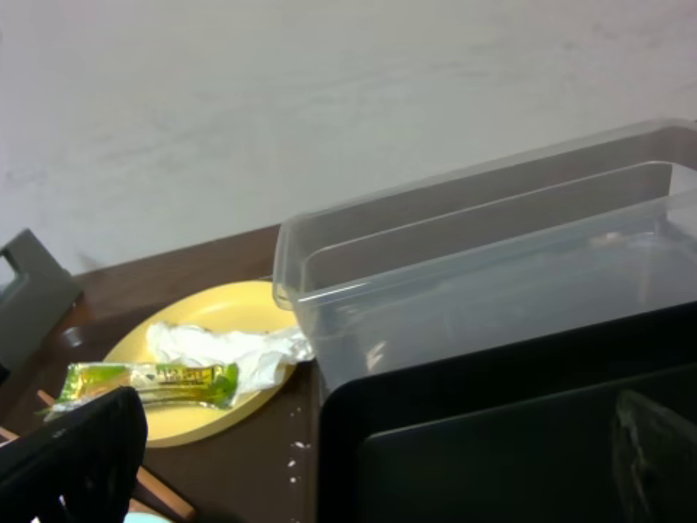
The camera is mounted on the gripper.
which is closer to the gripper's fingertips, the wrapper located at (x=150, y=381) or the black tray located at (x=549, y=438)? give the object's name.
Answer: The black tray.
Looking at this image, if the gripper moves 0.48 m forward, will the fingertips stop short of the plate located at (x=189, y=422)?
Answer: No.
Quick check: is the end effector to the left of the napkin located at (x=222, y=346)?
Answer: No.
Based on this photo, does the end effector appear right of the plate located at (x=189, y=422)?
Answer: Yes.
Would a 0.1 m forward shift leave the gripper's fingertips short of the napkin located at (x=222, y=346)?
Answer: Yes.
